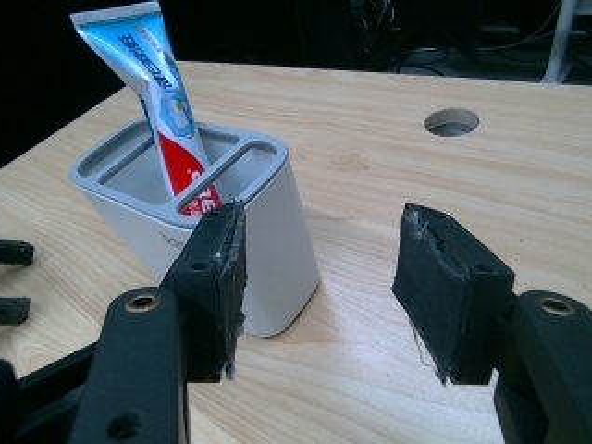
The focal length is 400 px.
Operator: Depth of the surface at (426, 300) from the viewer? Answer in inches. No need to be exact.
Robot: 3 inches
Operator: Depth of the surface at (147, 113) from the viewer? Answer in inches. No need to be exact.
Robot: 10 inches
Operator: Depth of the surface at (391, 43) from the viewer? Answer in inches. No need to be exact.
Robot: 70 inches
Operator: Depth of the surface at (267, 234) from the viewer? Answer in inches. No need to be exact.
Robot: 8 inches
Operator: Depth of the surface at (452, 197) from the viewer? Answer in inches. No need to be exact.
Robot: 13 inches
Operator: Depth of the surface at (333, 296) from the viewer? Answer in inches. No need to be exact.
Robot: 11 inches
